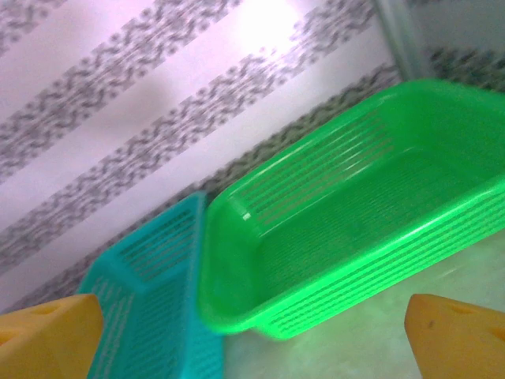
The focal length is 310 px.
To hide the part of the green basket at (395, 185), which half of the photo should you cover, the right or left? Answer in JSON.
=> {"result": "right"}
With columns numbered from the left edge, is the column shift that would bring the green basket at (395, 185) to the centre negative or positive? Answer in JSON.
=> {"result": "negative"}
